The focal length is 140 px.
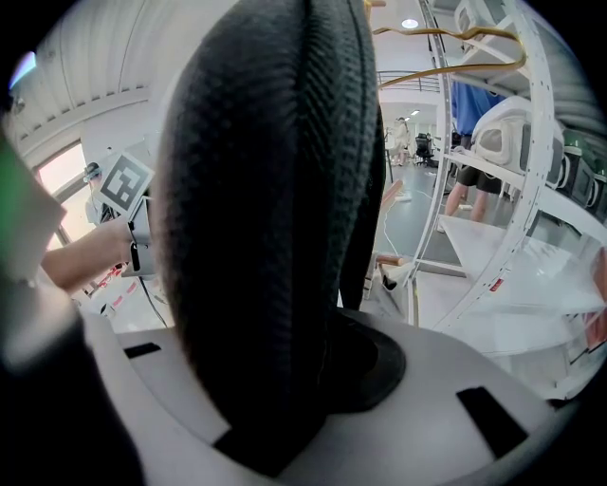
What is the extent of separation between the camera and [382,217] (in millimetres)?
1416

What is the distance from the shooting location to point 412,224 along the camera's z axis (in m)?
1.259

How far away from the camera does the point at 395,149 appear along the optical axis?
2.035m

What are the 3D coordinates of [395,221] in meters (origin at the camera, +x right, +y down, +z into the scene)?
(0.962, -0.176, 1.345)

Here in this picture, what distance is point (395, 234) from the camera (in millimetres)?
1184

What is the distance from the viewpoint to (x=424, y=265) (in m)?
0.894

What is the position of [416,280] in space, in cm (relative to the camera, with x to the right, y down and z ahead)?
(85.6, 31.8, 88.9)

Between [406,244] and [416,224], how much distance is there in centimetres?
40.4

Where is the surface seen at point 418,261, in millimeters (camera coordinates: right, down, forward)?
(797, 160, 824)

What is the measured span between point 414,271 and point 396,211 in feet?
2.850

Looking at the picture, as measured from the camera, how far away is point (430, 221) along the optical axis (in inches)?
27.06

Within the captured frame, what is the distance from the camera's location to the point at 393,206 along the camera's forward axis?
5.266ft

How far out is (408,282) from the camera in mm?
959

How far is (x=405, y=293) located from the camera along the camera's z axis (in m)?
0.931
